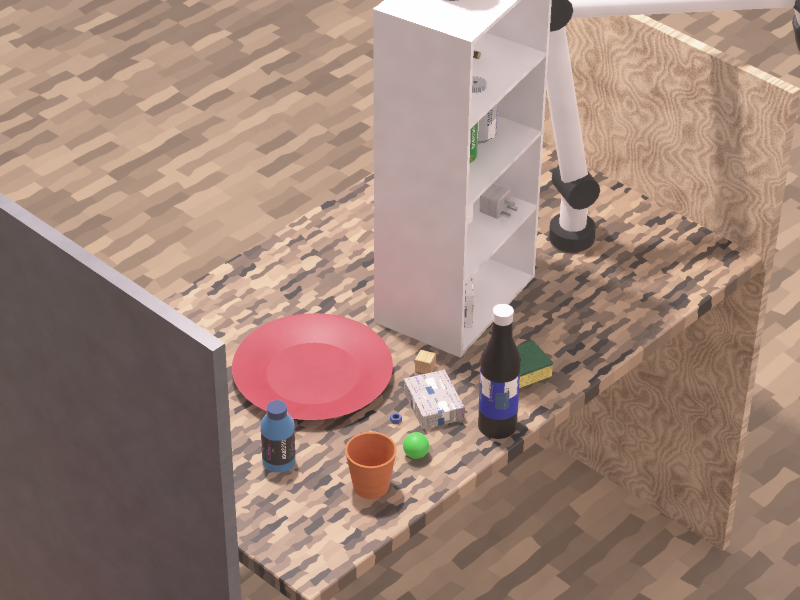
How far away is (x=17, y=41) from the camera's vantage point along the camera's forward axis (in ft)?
17.408

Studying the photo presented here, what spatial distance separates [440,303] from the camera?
325.2 cm

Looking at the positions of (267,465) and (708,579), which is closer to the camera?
(267,465)

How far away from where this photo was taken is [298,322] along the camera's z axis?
3335 mm

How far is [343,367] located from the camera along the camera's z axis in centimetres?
327.0

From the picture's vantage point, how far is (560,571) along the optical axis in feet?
12.804

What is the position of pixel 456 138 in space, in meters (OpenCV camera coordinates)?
(0.083, -0.237, 3.036)

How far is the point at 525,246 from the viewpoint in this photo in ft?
11.214

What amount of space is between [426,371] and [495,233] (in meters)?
0.248

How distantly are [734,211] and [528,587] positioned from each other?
0.850 meters

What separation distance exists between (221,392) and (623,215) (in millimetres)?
1274

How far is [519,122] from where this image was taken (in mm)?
3274

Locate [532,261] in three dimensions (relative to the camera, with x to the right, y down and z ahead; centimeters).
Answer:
(22.0, -6.4, 342.8)

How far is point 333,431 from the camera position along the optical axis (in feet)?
10.377

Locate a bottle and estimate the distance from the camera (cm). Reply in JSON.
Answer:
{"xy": [277, 438], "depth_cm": 304.9}

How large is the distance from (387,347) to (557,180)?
0.431m

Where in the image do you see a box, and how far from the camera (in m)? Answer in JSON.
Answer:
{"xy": [433, 399], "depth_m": 3.180}

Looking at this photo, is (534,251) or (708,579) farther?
(708,579)
